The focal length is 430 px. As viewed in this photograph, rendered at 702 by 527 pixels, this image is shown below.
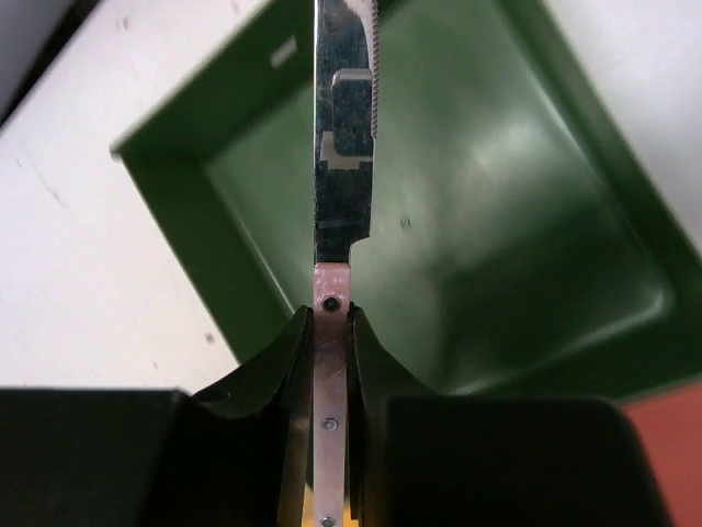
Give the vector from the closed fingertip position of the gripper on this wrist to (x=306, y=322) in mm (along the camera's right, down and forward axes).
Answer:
(-7, -1, -24)

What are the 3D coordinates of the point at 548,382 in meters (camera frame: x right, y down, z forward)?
(0.092, 0.052, 0.199)

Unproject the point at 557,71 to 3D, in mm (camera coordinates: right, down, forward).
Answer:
(88, -85, 182)

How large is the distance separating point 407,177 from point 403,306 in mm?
68

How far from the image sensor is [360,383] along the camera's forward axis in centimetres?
8.3

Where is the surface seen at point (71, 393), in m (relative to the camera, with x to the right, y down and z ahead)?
(-0.023, 0.010, 0.034)

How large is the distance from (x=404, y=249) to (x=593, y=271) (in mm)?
90

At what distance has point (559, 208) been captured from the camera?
198mm

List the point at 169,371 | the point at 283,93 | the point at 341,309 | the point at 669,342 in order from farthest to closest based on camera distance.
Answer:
the point at 169,371 > the point at 283,93 > the point at 669,342 > the point at 341,309

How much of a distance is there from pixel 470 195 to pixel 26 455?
204 millimetres

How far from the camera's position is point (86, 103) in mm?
290

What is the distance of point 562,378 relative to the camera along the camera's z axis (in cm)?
19.5

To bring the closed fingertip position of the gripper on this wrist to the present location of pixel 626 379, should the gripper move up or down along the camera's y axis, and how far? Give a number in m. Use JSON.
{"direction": "down", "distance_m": 0.025}

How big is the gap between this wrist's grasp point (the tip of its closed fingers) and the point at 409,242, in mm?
89

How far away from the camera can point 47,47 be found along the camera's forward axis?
0.309 metres

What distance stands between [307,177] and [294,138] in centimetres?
2.2

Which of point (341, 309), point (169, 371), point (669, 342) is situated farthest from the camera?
point (169, 371)

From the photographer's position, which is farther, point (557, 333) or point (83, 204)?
point (83, 204)

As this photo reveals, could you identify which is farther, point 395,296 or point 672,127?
point 395,296

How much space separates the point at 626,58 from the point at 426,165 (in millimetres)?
95

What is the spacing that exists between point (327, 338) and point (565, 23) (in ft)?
0.574

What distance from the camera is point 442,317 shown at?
0.738ft

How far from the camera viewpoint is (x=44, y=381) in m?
0.352

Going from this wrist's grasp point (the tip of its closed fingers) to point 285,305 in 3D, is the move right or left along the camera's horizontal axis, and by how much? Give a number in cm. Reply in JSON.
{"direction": "left", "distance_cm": 3.3}

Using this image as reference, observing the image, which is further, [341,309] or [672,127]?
[672,127]

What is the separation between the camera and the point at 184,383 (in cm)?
29.8

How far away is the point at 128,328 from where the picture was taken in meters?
0.309
